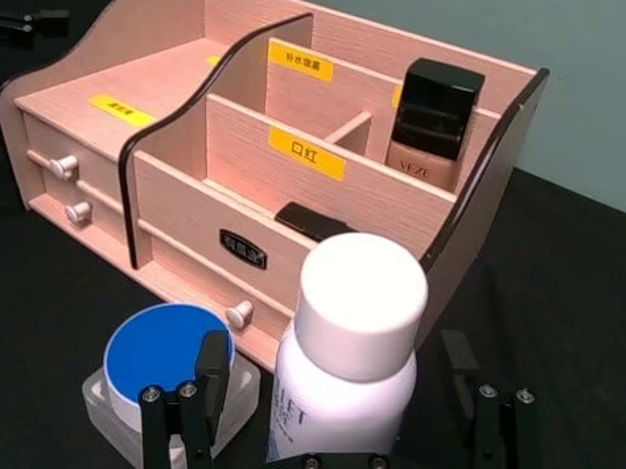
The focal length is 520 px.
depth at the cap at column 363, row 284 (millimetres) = 140
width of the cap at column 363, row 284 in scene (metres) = 0.03
